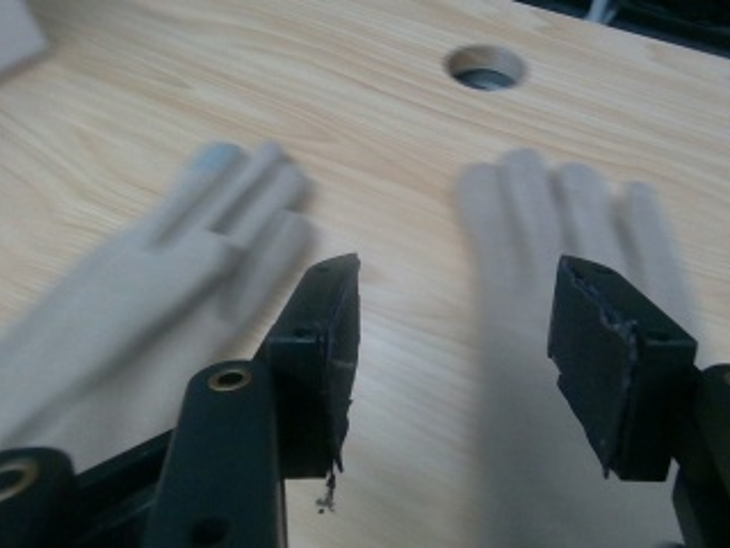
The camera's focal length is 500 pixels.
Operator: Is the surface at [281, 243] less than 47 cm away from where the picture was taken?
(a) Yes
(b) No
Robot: a
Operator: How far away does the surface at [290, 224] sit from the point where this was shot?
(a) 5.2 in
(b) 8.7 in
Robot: b
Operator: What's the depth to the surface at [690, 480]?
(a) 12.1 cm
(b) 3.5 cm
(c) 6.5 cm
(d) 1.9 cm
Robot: c
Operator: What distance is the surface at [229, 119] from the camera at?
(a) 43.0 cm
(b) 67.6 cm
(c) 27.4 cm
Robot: c
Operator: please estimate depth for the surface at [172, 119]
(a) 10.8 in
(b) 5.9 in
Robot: a
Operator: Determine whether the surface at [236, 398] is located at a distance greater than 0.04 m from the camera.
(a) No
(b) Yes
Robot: b
